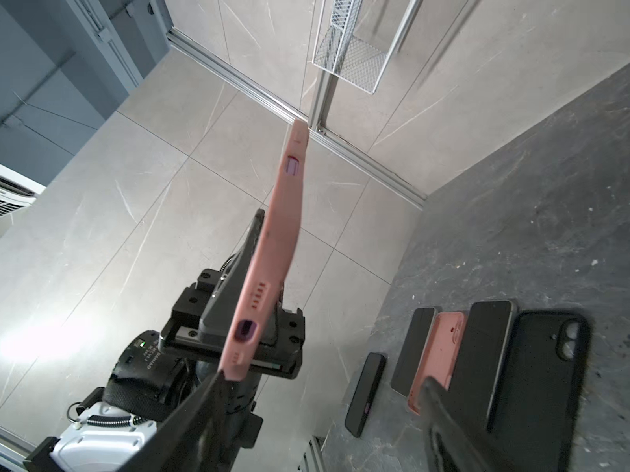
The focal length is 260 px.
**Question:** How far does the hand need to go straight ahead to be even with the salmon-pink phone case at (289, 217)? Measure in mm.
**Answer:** 13

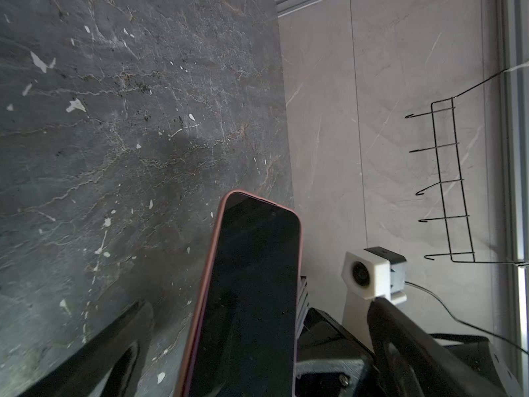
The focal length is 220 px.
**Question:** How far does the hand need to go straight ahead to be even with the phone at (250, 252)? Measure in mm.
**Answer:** 56

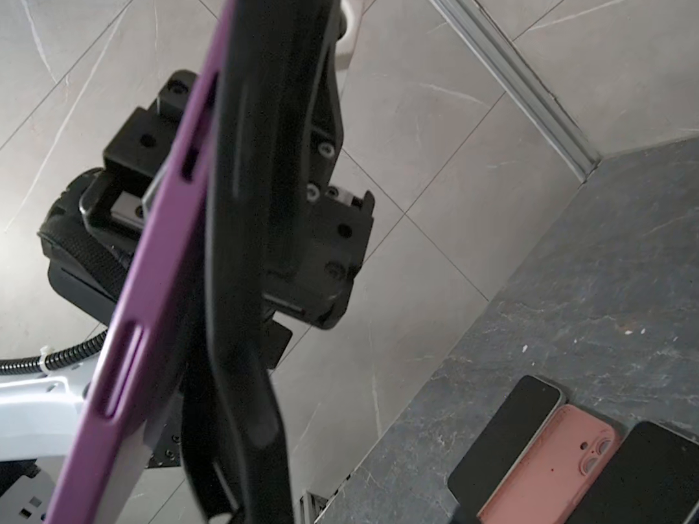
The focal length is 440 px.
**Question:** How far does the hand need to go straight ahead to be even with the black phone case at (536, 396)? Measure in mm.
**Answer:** 284

